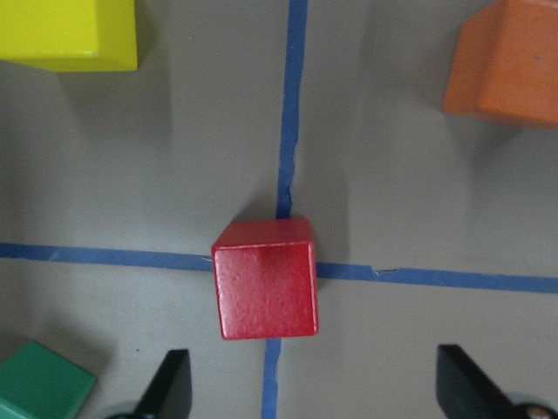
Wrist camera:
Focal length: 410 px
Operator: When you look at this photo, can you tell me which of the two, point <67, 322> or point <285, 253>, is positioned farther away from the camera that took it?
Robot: That's point <67, 322>.
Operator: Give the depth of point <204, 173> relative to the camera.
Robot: It's about 24 cm away.
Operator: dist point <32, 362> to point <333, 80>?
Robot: It's about 24 cm.
